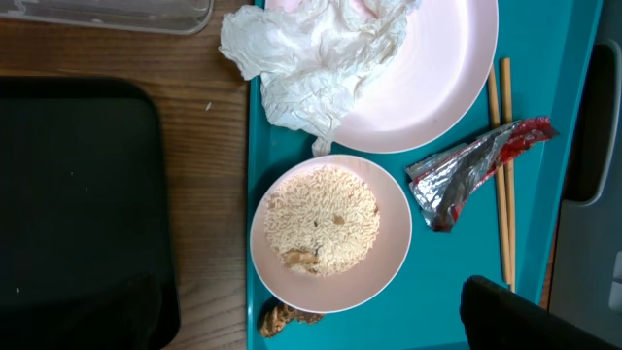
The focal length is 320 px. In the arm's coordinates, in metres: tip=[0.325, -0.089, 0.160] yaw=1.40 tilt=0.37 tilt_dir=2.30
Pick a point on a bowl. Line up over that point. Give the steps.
Bowl: at (333, 293)
Spot straight below the gripper: (263, 184)
Offset right in the picture ≈ 0.051 m
Offset up in the picture ≈ -0.084 m
Picture right, in the arm's axes = (cos(yaw), sin(yaw)) = (cos(1.40), sin(1.40)) = (0.170, 0.985)
Picture up, in the arm's axes = (-sin(yaw), cos(yaw)) = (-0.985, 0.170)
Move = offset right × picture right + offset up × picture up = 0.051 × (0.170, 0.985) + (-0.084) × (-0.985, 0.170) = (0.091, 0.036) m
Goal = tip + move = (0.325, -0.089) + (0.091, 0.036) = (0.416, -0.053) m
Distance to move = √(0.091² + 0.036²) = 0.098 m
Lined up before moving (within 0.02 m)? 0.098 ≥ 0.02, so no
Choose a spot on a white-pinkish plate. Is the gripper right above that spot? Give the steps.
White-pinkish plate: at (418, 100)
Spot straight below the gripper: (263, 184)
Offset right in the picture ≈ 0.129 m
Offset up in the picture ≈ 0.067 m
Picture right, in the arm's axes = (cos(yaw), sin(yaw)) = (cos(1.40), sin(1.40)) = (0.170, 0.985)
Picture up, in the arm's axes = (-sin(yaw), cos(yaw)) = (-0.985, 0.170)
Move = offset right × picture right + offset up × picture up = 0.129 × (0.170, 0.985) + 0.067 × (-0.985, 0.170) = (-0.044, 0.138) m
Goal = tip + move = (0.325, -0.089) + (-0.044, 0.138) = (0.281, 0.049) m
Distance to move = √((-0.044)² + 0.138²) = 0.145 m
Lined up (within 0.02 m)? 0.145 ≥ 0.02, so no
